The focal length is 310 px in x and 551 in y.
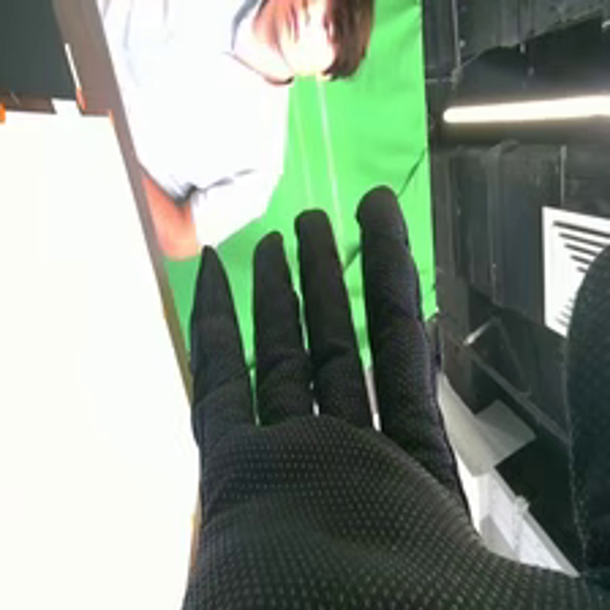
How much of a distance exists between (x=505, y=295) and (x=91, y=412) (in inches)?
98.75

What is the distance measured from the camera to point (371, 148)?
4.518ft

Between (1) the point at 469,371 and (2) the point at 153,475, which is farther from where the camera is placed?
(1) the point at 469,371

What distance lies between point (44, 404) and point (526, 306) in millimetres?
2461

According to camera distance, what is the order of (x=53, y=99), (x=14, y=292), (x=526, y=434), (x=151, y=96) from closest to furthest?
(x=14, y=292) → (x=53, y=99) → (x=151, y=96) → (x=526, y=434)

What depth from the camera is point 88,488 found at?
0.720ft

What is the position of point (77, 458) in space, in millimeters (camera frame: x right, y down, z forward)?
(-162, 62, 215)

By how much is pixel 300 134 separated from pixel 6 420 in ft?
3.982

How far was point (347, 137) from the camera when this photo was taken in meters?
1.340

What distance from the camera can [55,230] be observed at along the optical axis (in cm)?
23.9

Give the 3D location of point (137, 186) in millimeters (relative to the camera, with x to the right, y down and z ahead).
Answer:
(-246, -94, 440)

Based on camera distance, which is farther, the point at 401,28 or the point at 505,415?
the point at 505,415

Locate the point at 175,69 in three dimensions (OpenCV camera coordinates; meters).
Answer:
(-0.329, -0.326, 0.760)

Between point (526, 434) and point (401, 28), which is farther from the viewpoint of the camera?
point (526, 434)

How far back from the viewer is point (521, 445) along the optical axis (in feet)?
9.028

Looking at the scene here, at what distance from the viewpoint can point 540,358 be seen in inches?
89.08

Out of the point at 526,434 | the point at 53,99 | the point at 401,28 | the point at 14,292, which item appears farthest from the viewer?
the point at 526,434

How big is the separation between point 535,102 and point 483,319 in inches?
47.07

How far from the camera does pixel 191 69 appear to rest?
0.768 m

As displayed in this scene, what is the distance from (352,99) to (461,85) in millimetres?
1465

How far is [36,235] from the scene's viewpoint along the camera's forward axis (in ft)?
0.716

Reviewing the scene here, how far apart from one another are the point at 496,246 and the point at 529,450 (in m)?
1.297

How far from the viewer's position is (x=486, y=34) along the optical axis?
2.095 metres
